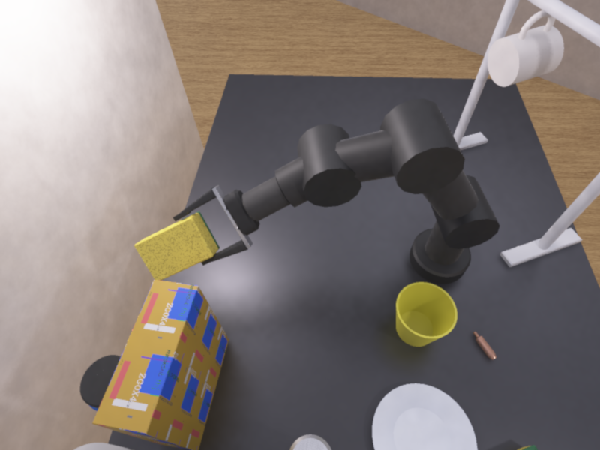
**Could you tell me how far apart the sponge @ (x=178, y=247) and the box @ (x=166, y=369) really are?**
19.9 centimetres

**Report the point-to-point distance between the plug @ (x=484, y=346) and the mug @ (x=526, y=52).**
47.4 centimetres

**What depth would a depth sensor at the camera report for point (x=205, y=405)?**
55.7 centimetres

**Depth of the plug @ (x=484, y=346) from the viewer?**
61.2 centimetres

**Need depth of point (x=199, y=108) from the camera.**
229.7 centimetres

**Depth comparison between the box @ (x=166, y=369) and the sponge @ (x=178, y=247): which is farther?**
the sponge

**Point (x=460, y=296) from point (x=199, y=108), distance?**
203.7 centimetres

**Which has the lower depth value, point (x=460, y=296) or point (x=451, y=404)?**
point (x=451, y=404)

